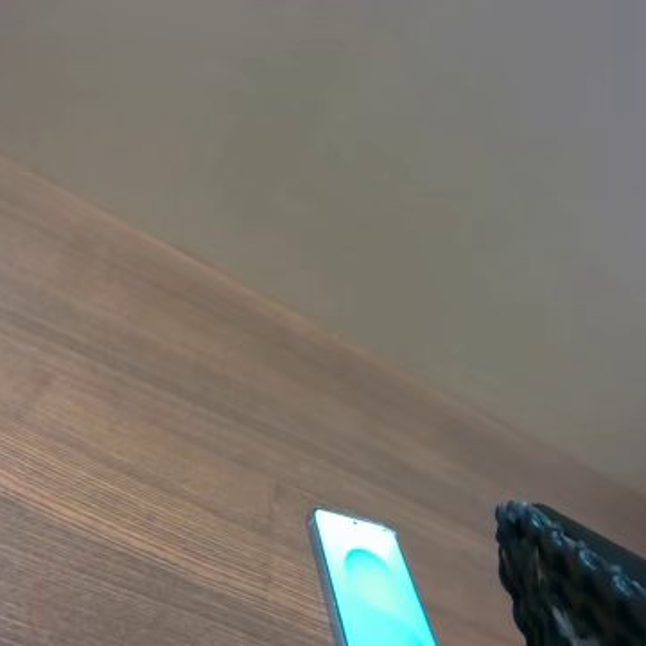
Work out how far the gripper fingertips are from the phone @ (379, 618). 287 millimetres from the fingertips.
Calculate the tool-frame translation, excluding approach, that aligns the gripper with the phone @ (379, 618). Shift 79 millimetres to the right and 228 millimetres down.
